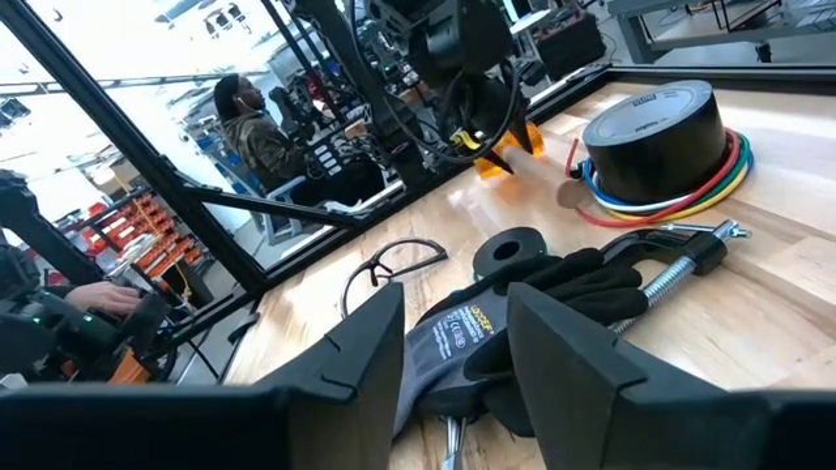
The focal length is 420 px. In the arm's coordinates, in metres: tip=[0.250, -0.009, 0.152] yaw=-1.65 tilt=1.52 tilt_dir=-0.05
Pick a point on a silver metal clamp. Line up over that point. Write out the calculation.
Silver metal clamp: pixel (679, 261)
Spot straight below the gripper: below the picture
Offset right in the picture ≈ 0.107 m
Offset up in the picture ≈ 0.163 m
Picture right, in the arm's axes = (cos(yaw), sin(yaw)) = (cos(-1.65), sin(-1.65)) = (-0.079, -0.997)
Picture up, in the arm's axes = (-sin(yaw), cos(yaw)) = (0.997, -0.079)
Move = offset right × picture right + offset up × picture up = 0.107 × (-0.079, -0.997) + 0.163 × (0.997, -0.079) = (0.154, -0.120) m
Target = tip + move = (0.250, -0.009) + (0.154, -0.120) = (0.404, -0.129) m
Length of the move = √(0.154² + (-0.120)²) = 0.195 m
Lined up to begin with (within 0.02 m)? 0.195 ≥ 0.02, so no
